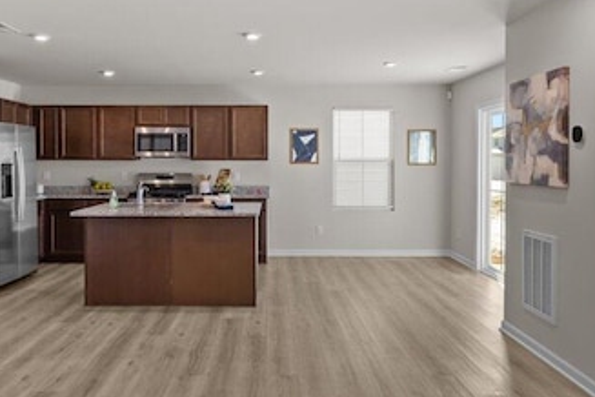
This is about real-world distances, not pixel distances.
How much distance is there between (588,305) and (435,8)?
7.33ft

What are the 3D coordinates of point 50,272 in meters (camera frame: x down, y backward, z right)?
(0.93, -7.01, -3.18)

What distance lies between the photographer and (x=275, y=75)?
23.5 ft

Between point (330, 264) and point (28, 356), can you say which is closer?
point (28, 356)

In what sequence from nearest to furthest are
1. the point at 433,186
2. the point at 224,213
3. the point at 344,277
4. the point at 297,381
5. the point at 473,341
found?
1. the point at 297,381
2. the point at 473,341
3. the point at 224,213
4. the point at 344,277
5. the point at 433,186

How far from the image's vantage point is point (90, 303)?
213 inches

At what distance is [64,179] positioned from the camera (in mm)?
8046

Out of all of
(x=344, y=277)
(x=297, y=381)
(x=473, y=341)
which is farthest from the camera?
(x=344, y=277)

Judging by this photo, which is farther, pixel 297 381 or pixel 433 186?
pixel 433 186

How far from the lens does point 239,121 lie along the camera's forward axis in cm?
785

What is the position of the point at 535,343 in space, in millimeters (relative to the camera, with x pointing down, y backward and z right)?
(1043, -4270, 1726)

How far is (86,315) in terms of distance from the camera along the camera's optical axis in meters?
5.08

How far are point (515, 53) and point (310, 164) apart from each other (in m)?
4.07

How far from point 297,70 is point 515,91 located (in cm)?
293

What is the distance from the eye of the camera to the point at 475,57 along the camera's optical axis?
603cm

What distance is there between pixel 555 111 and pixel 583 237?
855 mm

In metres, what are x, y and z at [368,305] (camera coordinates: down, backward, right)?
(1.03, -5.59, 0.68)

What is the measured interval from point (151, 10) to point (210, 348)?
8.40 feet

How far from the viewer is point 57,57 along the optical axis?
5711 millimetres

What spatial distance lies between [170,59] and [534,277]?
4.08 m

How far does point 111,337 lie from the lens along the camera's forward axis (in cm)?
445

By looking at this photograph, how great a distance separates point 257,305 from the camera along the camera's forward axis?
557 cm

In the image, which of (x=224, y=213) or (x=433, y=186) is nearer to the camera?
(x=224, y=213)
